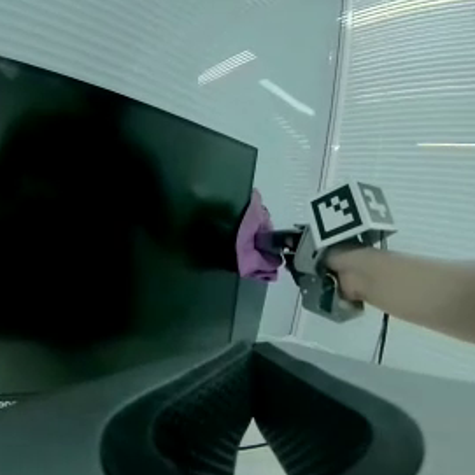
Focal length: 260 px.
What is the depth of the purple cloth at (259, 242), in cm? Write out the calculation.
True size ≈ 14.4 cm
Endpoints: (259, 191), (259, 279)
Apparent size = 279 - 191 = 88 px
Distance = focal length · true size / apparent size = 260 · 14.4 / 88 = 42.5 cm
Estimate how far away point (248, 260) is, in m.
0.404
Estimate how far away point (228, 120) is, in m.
0.584
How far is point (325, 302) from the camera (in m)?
0.304
